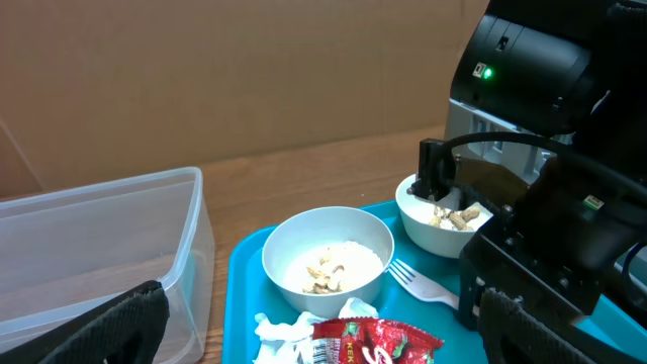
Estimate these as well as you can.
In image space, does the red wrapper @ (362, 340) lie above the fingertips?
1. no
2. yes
1
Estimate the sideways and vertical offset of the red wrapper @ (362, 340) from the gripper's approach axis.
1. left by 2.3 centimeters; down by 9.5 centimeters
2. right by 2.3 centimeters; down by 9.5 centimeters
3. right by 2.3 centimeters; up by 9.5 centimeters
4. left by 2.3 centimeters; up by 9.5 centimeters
2
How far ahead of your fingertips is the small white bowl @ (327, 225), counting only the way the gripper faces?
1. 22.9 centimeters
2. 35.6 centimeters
1
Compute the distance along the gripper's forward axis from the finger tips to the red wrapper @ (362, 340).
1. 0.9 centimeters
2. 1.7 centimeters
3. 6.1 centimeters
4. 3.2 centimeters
3
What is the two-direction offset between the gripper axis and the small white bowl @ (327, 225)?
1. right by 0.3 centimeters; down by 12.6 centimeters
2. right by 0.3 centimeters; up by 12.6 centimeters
1
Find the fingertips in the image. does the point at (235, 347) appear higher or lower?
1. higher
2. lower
2
